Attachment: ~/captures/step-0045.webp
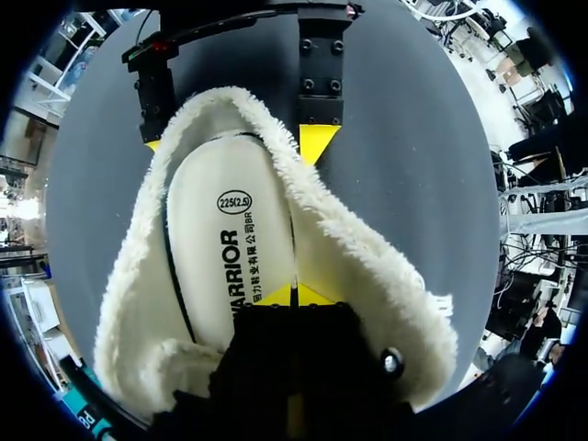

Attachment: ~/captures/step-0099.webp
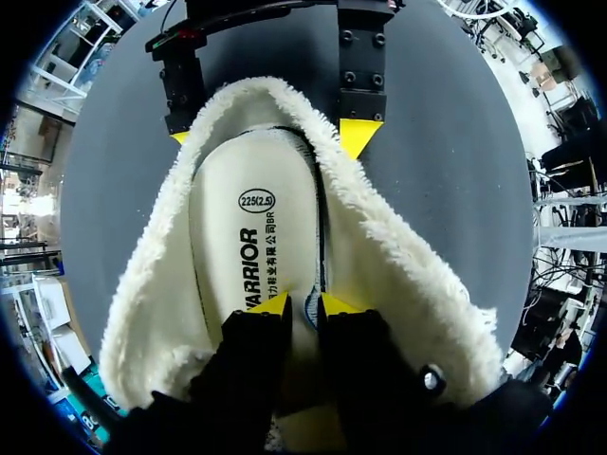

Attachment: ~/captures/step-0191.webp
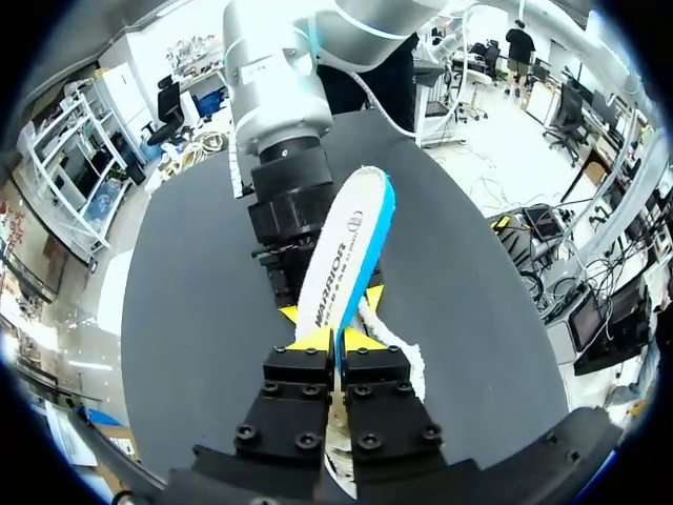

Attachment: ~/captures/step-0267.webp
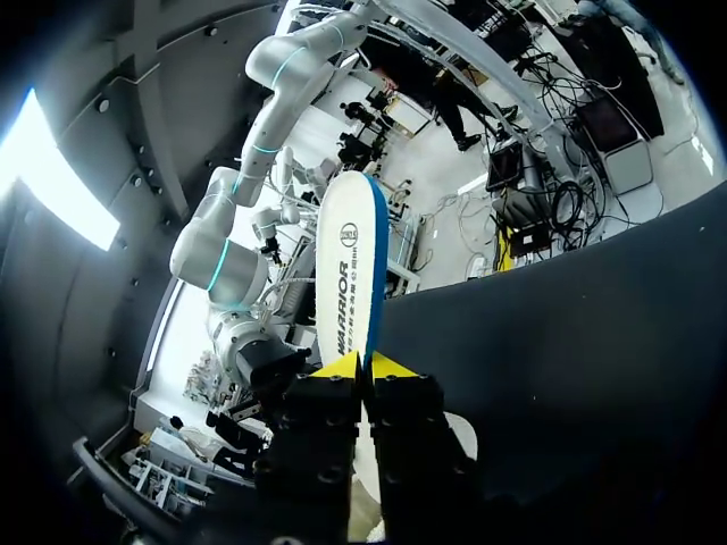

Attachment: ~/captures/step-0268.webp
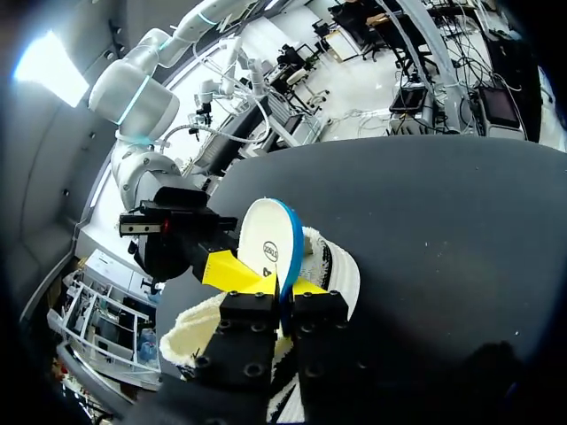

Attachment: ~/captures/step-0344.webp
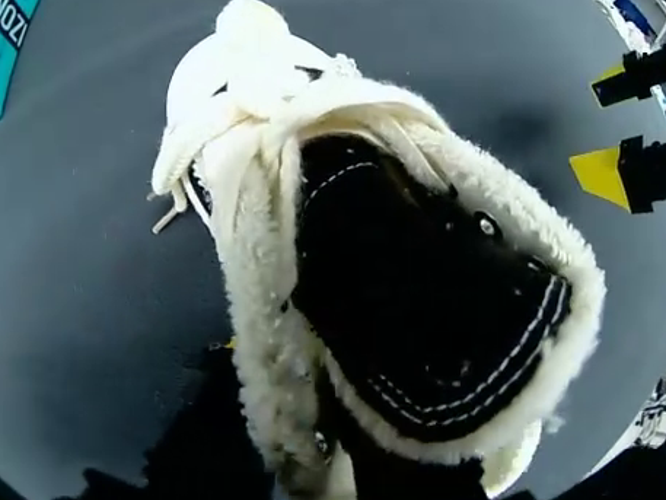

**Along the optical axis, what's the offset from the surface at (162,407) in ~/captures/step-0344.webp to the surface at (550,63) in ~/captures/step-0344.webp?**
5.6 centimetres

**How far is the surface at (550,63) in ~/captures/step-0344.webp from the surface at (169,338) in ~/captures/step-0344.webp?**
35.1 centimetres

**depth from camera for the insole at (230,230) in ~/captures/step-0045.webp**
8.9 centimetres

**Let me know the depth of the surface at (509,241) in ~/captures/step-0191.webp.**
86.7 centimetres

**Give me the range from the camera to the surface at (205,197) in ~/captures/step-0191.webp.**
39.8 centimetres

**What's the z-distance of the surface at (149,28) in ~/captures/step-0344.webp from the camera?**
15.2 centimetres

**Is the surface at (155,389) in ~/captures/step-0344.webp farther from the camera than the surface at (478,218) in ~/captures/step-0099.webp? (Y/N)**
Y

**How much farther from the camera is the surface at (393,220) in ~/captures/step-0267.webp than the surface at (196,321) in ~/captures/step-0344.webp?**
173.8 centimetres

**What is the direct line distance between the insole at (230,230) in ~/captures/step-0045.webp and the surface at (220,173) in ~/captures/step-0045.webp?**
2.8 centimetres

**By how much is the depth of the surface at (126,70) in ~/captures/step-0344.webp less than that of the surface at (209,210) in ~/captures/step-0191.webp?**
22.5 centimetres

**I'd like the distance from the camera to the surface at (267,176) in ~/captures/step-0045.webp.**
9.3 centimetres

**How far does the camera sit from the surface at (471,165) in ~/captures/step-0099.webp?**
10.8 centimetres

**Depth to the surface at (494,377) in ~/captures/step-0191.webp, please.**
18.1 centimetres

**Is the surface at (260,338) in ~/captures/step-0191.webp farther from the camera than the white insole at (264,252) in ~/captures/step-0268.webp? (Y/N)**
Y

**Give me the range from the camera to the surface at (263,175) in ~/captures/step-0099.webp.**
9.2 centimetres

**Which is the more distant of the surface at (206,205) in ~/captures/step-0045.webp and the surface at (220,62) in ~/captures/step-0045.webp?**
the surface at (220,62) in ~/captures/step-0045.webp

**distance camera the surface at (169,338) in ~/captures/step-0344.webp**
13.6 centimetres

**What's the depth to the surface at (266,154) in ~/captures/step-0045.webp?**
9.3 centimetres

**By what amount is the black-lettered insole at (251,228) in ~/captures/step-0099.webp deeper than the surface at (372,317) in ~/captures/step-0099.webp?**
2.3 centimetres

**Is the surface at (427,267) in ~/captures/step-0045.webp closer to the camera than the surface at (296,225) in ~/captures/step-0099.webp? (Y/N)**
N

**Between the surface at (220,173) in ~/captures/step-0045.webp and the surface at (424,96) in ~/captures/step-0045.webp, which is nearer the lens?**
the surface at (220,173) in ~/captures/step-0045.webp

